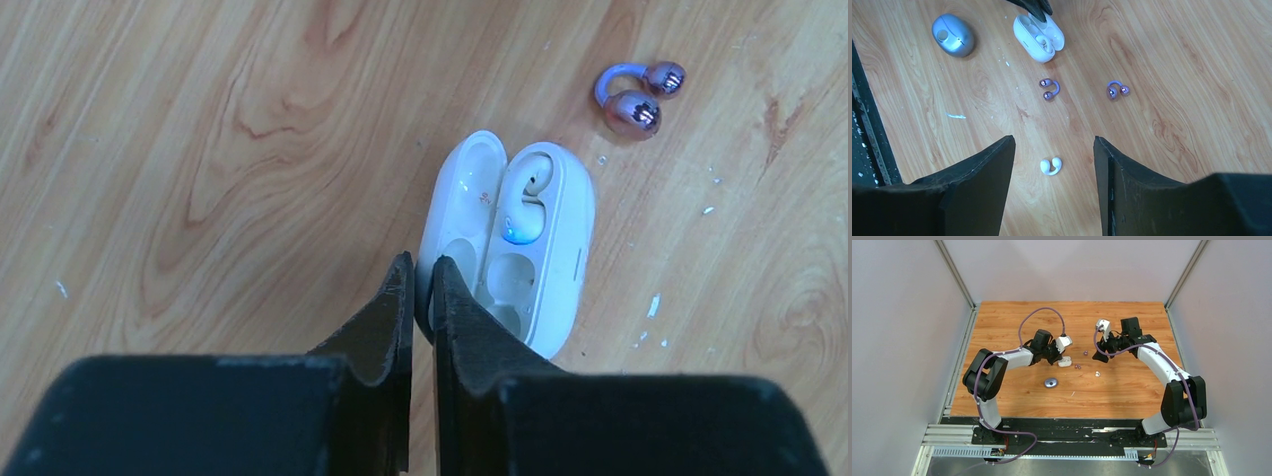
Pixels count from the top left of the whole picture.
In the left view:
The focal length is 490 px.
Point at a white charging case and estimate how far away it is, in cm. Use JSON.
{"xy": [559, 238], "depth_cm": 13.8}
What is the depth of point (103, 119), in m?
0.184
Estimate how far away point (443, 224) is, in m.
0.144
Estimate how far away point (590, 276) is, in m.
0.172
